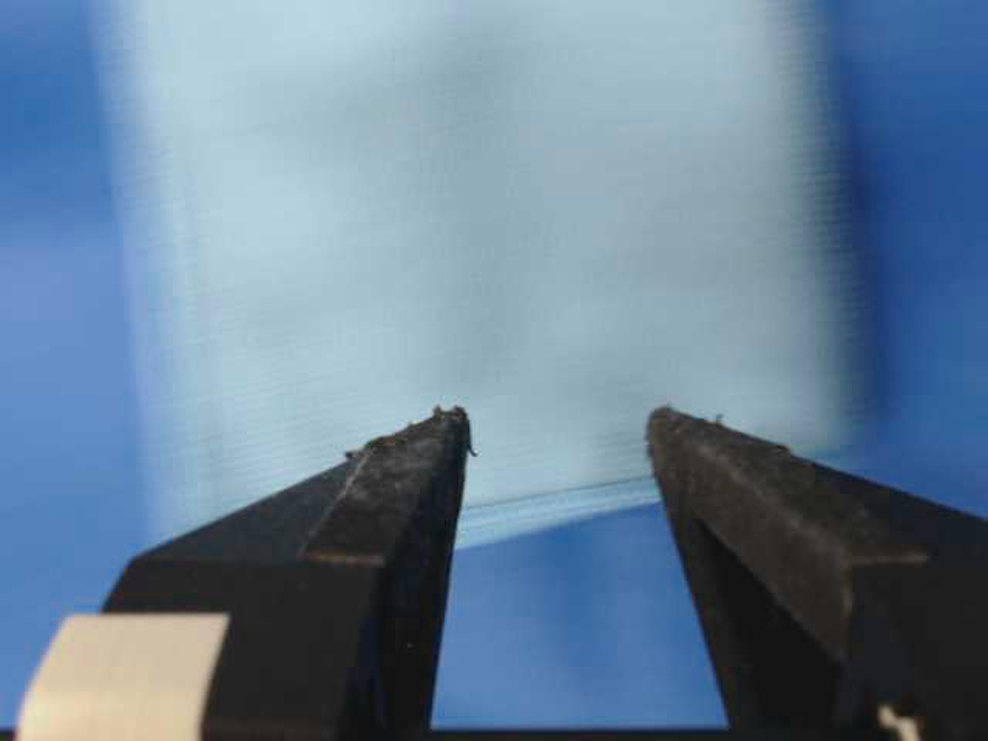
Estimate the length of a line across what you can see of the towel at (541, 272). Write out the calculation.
Real size ≈ 14.4 cm
Opposite edges: (133, 272), (829, 272)
Apparent size = 829 − 133 = 696 px
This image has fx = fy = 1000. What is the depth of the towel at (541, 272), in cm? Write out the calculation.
Depth = focal length × real size ÷ apparent size = 1000 × 14.4 ÷ 696 = 20.7 cm
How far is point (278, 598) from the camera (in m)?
0.08
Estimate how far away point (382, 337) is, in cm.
20.3
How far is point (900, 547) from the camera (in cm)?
8.5
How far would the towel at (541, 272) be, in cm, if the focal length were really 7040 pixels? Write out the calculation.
Depth = focal length × real size ÷ apparent size = 7040 × 14.4 ÷ 696 = 145.7 cm
